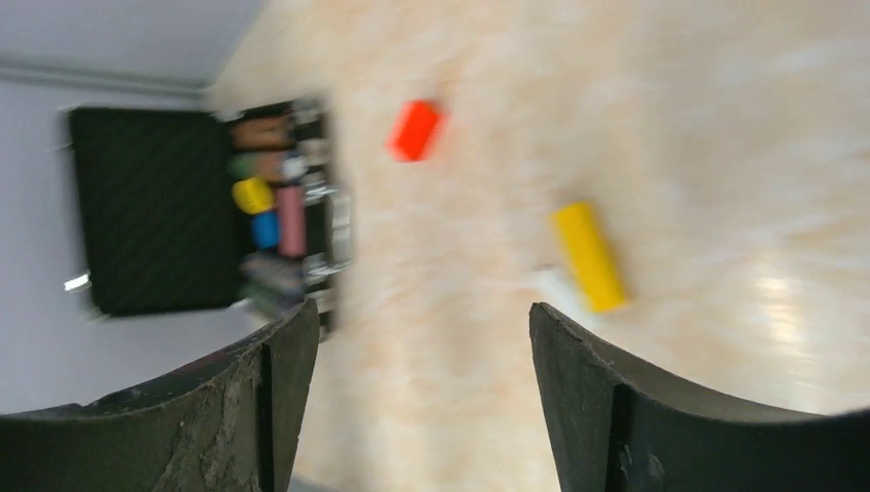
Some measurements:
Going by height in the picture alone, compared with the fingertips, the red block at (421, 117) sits higher.
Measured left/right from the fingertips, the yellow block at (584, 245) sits 10.6cm right.
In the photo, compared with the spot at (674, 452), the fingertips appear higher.
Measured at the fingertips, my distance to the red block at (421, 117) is 27.2cm.
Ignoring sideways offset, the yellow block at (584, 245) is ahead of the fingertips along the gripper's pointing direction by 11.6cm.
